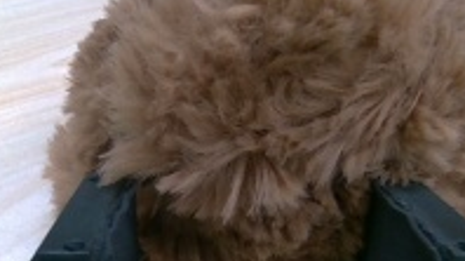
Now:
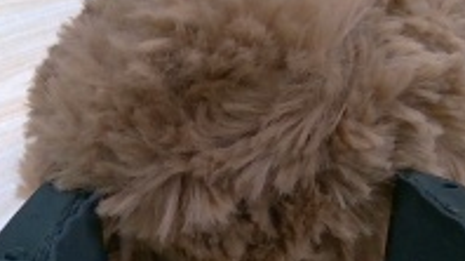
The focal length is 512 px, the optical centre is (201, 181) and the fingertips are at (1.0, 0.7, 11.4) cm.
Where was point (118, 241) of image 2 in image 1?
[160, 224]
